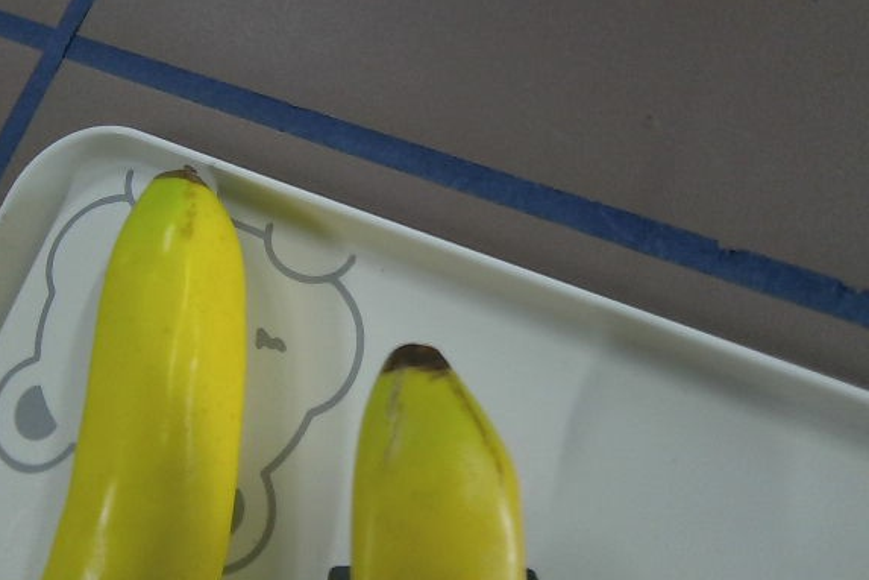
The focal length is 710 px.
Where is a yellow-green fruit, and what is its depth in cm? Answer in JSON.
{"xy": [146, 523], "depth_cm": 16.4}
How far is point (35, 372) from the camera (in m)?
0.224
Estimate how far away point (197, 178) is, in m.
0.208
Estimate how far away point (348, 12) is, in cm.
23.5
